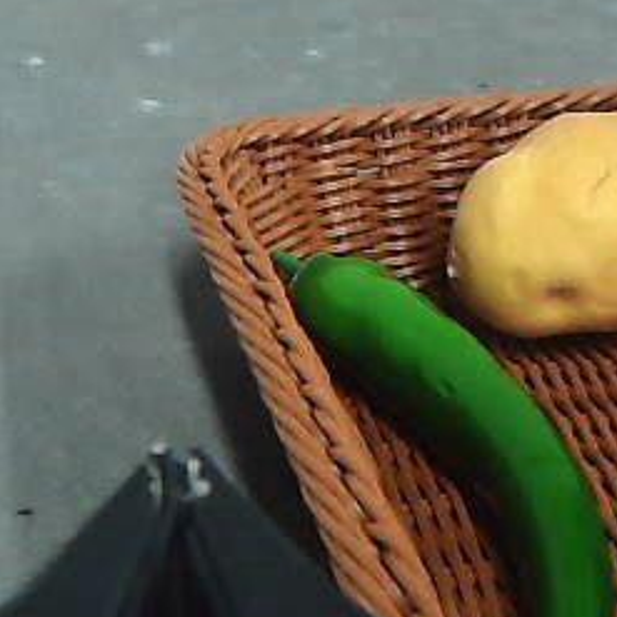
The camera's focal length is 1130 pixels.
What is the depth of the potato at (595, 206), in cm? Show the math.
Real span: about 6.3 cm
Edges: (589, 114), (605, 328)
Span in the image = sqrt((605 - 589)^2 + (328 - 114)^2) = 215 px
Depth = focal length * real span / span in the image = 1130 * 6.3 / 215 = 33.1 cm
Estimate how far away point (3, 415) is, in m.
0.34
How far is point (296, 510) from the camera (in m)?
0.30
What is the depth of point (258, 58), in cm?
57.7
